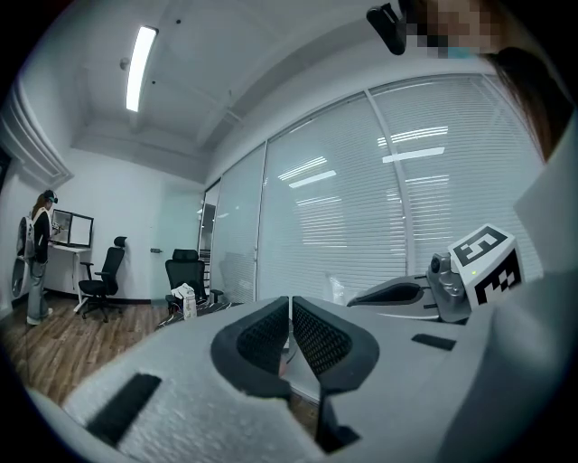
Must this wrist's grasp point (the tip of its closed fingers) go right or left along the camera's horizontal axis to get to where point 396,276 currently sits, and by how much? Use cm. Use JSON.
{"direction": "right", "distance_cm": 52.0}

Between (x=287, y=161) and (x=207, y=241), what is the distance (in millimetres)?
2476

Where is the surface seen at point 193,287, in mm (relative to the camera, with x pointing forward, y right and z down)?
(1469, -1227, 734)

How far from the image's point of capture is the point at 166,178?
6.783 ft

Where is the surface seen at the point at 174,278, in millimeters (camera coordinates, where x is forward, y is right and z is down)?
(1326, -1399, 599)

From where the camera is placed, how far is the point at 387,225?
62.0 centimetres

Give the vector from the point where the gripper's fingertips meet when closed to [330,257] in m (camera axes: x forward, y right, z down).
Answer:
(0.685, 0.244, 0.111)

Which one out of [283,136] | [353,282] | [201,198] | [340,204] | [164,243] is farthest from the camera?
[201,198]

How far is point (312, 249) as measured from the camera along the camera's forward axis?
2.882ft

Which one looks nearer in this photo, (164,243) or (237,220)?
(237,220)

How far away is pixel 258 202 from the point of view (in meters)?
1.280

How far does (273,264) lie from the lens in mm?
1070

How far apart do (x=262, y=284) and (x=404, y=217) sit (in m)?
1.110

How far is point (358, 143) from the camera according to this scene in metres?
0.762

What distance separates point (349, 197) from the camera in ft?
2.544

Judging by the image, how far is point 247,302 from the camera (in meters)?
1.210

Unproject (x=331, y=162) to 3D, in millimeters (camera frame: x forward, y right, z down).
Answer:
(877, 299, -476)

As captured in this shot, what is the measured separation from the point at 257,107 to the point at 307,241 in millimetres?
2513

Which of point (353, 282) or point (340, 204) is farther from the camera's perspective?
point (340, 204)

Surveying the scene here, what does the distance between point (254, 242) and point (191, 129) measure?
3078 mm

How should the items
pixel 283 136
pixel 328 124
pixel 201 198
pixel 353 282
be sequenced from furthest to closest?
1. pixel 201 198
2. pixel 283 136
3. pixel 328 124
4. pixel 353 282

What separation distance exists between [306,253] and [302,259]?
2.22 inches

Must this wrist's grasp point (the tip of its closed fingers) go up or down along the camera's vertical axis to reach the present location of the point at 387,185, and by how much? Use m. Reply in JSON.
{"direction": "up", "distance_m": 0.297}

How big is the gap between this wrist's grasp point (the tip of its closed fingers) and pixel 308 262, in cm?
80.0

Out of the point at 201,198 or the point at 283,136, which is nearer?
the point at 283,136

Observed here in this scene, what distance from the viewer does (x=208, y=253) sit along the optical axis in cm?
266.5

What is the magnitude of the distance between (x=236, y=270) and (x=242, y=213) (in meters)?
0.627
